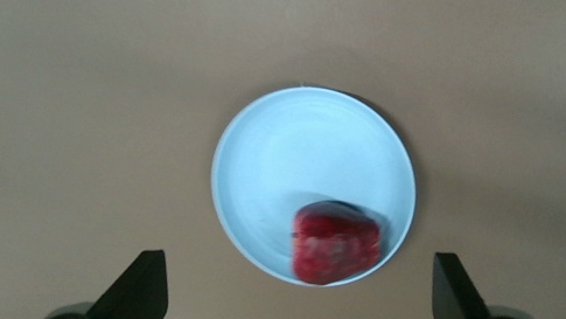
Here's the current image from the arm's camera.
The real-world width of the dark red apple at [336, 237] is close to 8 cm.
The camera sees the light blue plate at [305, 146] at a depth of 44 cm.
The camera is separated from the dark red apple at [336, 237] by 40 cm.
